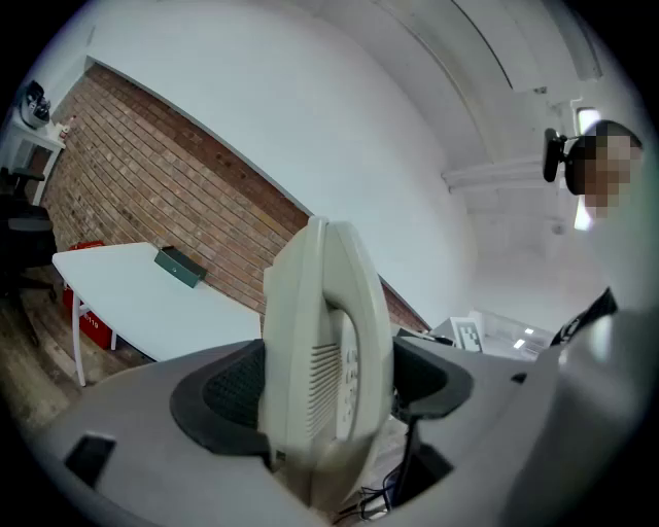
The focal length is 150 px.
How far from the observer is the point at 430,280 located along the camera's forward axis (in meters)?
1.453

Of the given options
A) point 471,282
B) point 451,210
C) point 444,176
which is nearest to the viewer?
point 444,176

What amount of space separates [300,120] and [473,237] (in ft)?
8.859

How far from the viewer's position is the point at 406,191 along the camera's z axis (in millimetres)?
1116

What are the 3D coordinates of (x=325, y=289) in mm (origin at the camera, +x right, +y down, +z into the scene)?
(-2, 12, 75)

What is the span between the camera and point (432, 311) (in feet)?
5.235

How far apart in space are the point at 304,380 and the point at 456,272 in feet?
7.868

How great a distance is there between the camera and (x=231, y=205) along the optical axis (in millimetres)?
766

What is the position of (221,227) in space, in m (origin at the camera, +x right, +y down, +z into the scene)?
(-0.604, -0.208, 0.765)

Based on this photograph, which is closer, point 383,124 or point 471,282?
point 383,124

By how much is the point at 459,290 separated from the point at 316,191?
7.941 ft

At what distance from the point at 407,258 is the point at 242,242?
122.5 centimetres

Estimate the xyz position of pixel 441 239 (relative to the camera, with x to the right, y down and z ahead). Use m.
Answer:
(1.188, -0.272, 1.436)

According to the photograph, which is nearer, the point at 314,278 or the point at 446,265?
the point at 314,278

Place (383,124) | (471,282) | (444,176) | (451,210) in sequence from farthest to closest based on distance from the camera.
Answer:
(471,282) → (451,210) → (444,176) → (383,124)

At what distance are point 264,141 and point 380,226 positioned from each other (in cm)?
88.8

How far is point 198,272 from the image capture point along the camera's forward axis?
0.662 meters

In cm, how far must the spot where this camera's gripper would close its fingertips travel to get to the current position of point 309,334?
5.1

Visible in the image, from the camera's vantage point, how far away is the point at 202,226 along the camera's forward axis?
71.6cm

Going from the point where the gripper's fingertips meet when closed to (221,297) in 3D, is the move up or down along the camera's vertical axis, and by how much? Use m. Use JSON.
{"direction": "down", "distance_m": 0.135}

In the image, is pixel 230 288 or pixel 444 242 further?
pixel 444 242

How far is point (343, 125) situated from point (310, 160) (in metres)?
0.380

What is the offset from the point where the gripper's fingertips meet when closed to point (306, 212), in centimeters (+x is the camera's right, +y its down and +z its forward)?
(-14.1, -35.8, 76.2)

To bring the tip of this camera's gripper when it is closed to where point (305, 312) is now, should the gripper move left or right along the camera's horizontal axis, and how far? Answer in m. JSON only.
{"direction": "left", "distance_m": 0.019}

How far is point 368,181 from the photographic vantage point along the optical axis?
0.952 m

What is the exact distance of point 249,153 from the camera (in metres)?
0.636

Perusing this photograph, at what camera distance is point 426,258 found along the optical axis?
1.357 m
